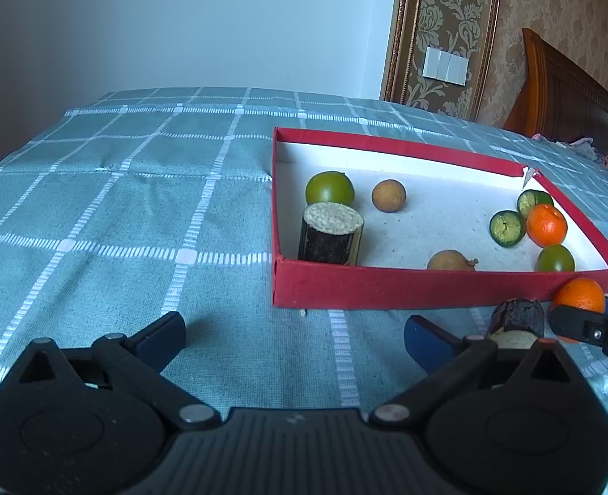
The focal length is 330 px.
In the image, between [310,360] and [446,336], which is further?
[310,360]

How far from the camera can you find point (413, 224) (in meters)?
0.248

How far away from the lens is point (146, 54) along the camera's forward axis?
61.6 cm

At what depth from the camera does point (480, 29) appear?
2.447 feet

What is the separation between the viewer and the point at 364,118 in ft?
1.621

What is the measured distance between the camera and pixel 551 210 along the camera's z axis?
0.804 feet

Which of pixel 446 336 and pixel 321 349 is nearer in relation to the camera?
pixel 446 336

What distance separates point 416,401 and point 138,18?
83.5cm

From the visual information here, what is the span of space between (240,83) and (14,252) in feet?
2.308

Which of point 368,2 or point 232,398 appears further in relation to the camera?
point 368,2

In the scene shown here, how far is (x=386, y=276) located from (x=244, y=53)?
0.743 metres

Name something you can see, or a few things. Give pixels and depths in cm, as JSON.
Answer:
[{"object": "upright dark cane stub", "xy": [331, 239], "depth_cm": 17.0}, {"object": "shallow red cardboard tray", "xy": [394, 284], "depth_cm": 16.1}]

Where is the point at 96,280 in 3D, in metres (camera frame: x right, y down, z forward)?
(-0.121, 0.020, 0.167)

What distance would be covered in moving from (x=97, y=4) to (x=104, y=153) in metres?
0.549

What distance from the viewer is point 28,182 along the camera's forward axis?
0.237 metres

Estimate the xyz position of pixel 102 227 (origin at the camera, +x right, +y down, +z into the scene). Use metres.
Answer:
(-0.142, -0.013, 0.204)

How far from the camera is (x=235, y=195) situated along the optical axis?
0.847 feet

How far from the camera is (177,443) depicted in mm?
50
